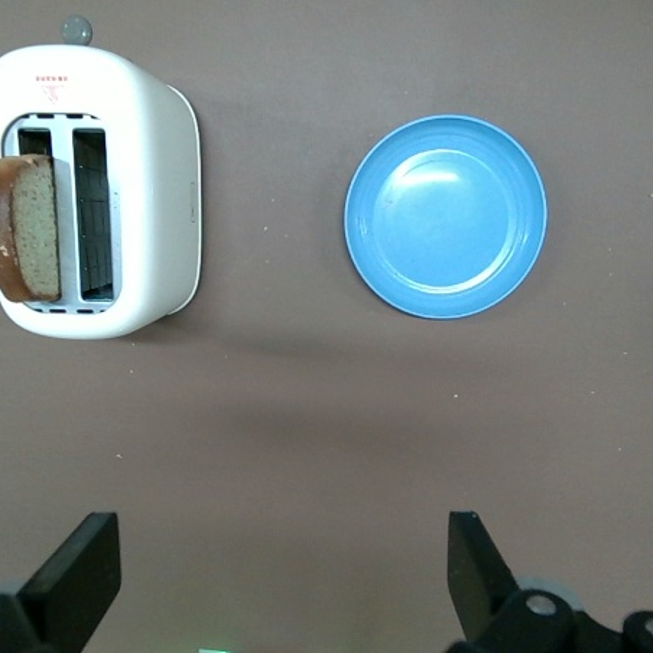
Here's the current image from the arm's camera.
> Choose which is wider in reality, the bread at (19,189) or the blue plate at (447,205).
the blue plate
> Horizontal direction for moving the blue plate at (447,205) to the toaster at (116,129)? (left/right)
left
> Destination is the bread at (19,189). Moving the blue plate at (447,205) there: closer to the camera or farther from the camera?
closer
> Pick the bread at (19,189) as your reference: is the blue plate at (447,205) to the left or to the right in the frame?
right
